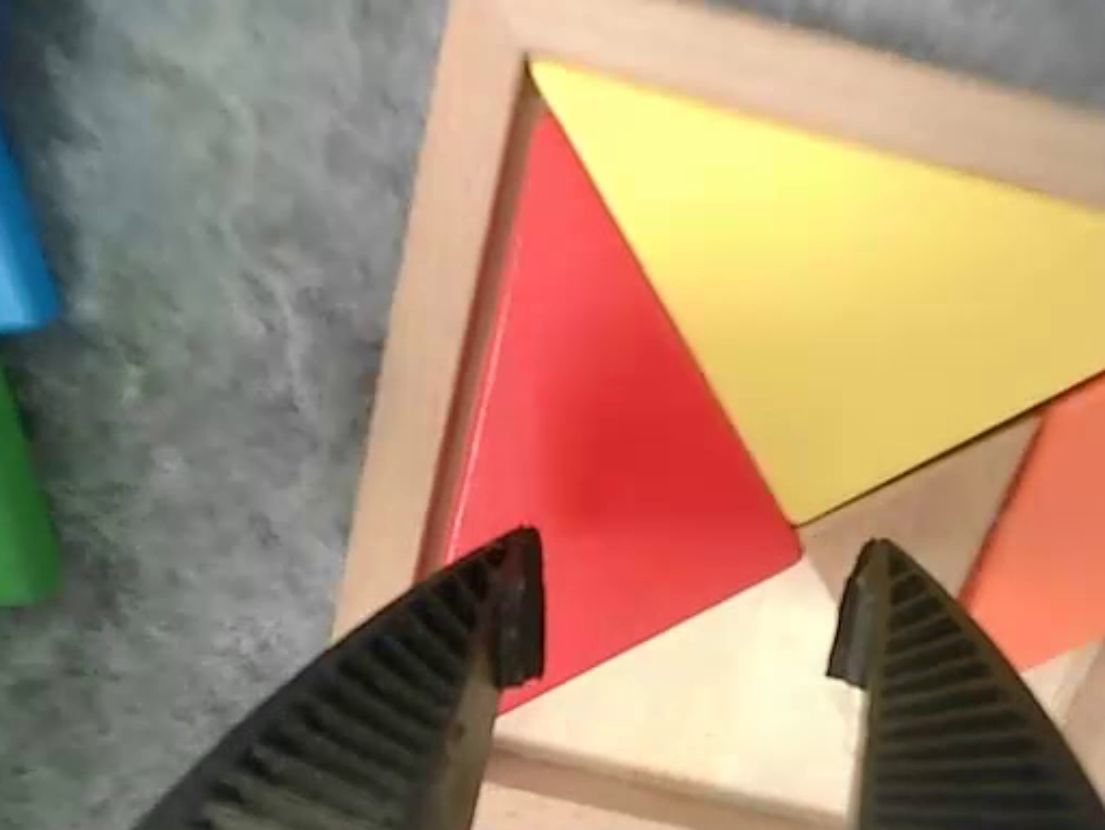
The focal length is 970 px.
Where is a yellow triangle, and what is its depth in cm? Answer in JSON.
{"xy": [872, 304], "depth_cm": 13.1}
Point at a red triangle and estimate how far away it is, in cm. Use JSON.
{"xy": [603, 445], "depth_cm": 14.1}
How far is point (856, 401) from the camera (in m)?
0.13
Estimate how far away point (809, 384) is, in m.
0.13
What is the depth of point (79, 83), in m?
0.14
